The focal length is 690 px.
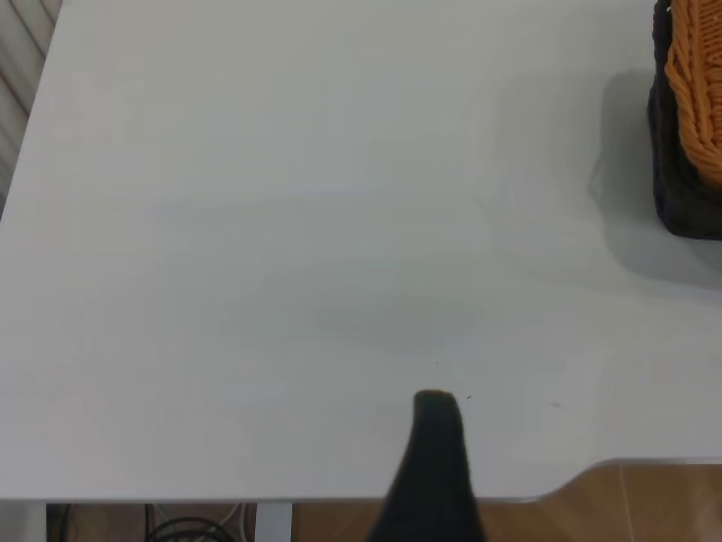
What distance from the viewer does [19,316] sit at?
50.2 cm

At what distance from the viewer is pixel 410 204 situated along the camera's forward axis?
0.553m

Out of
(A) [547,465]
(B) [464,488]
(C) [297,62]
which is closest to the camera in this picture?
(B) [464,488]

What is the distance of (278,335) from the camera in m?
0.492

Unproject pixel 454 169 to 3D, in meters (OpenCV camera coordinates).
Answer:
(0.071, -0.090, 0.571)

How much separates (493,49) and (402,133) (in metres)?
0.140

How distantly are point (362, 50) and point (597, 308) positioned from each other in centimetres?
32.7

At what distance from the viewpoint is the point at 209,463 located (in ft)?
1.459

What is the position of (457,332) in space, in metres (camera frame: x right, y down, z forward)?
(0.063, 0.038, 0.493)

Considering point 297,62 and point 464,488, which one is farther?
point 297,62

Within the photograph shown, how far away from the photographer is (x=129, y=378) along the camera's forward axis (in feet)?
1.558

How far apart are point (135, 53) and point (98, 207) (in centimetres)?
17.8

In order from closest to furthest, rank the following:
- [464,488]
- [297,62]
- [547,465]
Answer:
[464,488] → [547,465] → [297,62]

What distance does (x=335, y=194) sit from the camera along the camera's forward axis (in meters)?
0.558

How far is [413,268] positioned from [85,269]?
9.68 inches

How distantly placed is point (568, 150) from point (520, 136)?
4.1 centimetres

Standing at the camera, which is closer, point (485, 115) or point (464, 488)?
point (464, 488)

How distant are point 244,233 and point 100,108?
0.190m

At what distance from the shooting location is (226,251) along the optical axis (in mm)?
529

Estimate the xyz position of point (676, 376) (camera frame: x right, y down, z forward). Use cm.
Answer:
(21.0, 6.7, 47.6)

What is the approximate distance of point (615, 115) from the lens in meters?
0.604

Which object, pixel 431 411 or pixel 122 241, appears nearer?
pixel 431 411

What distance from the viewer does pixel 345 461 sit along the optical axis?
0.446 m
